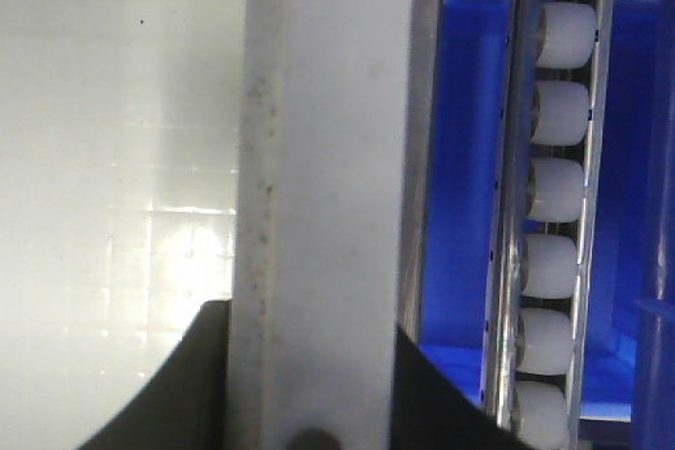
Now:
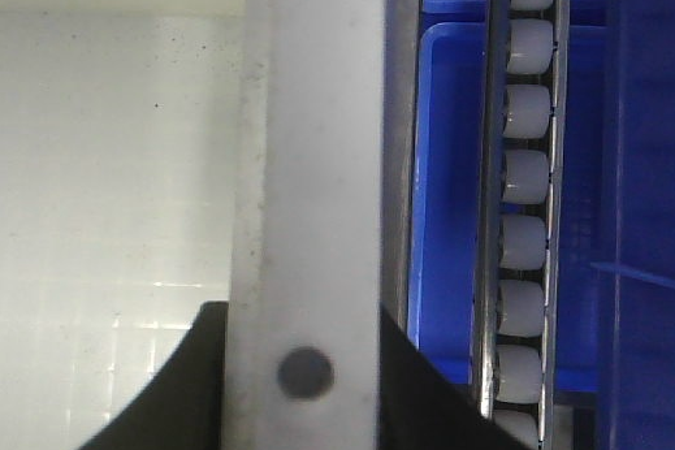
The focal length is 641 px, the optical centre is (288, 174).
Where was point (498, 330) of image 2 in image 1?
[518, 367]
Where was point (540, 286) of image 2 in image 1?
[567, 317]
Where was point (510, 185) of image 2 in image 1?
[537, 200]
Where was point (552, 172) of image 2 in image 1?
[586, 185]
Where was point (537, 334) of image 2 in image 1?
[562, 373]
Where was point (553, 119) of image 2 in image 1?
[590, 122]
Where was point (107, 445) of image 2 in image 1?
on the gripper
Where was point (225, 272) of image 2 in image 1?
hidden
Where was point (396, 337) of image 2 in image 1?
on the gripper
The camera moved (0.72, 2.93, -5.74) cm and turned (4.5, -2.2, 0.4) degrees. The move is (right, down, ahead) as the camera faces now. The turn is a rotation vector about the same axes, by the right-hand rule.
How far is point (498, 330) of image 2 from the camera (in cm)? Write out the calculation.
Match in image 1: (518, 367)
Lens distortion: small
Without the rotation = (518, 367) rotated by (-4.5, 2.2, -0.4) degrees = (555, 425)
Parallax in y = 425 - 330 = 95 px
Pixels from centre = 425 - 174 = 251 px
Depth = (focal length * move down - pixels from centre * move ahead) / parallax = (641 * 2.93 - 251 * (-5.74)) / 95 = (1878.13 - (-1440.74)) / 95 = 3318.87 / 95 = 34.9 cm
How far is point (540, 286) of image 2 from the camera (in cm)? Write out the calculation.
Match in image 1: (567, 317)
Lens distortion: small
Without the rotation = (567, 317) rotated by (-4.5, 2.2, -0.4) degrees = (604, 372)
Parallax in y = 372 - 286 = 86 px
Pixels from centre = 372 - 174 = 198 px
Depth = (focal length * move down - pixels from centre * move ahead) / parallax = (641 * 2.93 - 198 * (-5.74)) / 86 = (1878.13 - (-1136.52)) / 86 = 3014.65 / 86 = 35.1 cm
